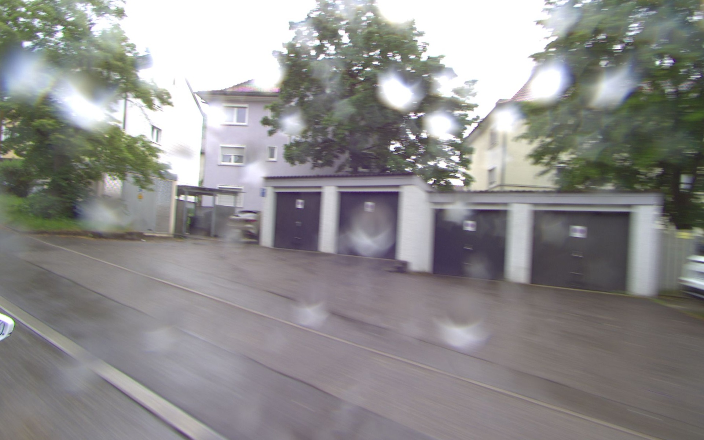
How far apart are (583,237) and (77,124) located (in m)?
14.9

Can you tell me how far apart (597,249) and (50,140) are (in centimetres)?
1664

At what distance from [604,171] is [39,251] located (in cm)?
1602

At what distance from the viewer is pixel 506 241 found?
11.2 m

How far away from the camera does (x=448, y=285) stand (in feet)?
30.6

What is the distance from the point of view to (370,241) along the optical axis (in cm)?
1212

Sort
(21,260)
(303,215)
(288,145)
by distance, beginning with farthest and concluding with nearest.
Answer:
1. (288,145)
2. (303,215)
3. (21,260)

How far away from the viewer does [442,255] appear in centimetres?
1218

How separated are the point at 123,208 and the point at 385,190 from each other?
1102cm

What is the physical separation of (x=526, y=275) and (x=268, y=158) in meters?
19.2

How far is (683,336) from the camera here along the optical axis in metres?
5.90

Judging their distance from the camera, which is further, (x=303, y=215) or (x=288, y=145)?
(x=288, y=145)

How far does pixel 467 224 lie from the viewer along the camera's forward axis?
461 inches

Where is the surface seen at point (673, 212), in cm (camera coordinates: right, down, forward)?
(1250, -66, 1414)

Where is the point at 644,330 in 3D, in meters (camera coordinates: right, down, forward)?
(4.85, 1.61, 6.03)

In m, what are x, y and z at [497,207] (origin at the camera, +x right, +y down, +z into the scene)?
(4.45, -0.66, 11.19)

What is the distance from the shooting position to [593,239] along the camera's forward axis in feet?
33.0

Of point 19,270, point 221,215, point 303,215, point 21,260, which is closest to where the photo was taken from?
point 19,270

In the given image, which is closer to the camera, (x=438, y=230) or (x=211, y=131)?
(x=438, y=230)

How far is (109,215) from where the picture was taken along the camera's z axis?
14.5m

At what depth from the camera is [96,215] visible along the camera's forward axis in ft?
40.2

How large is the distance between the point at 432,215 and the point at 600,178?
7132 millimetres

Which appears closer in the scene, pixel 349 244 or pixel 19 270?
pixel 19 270
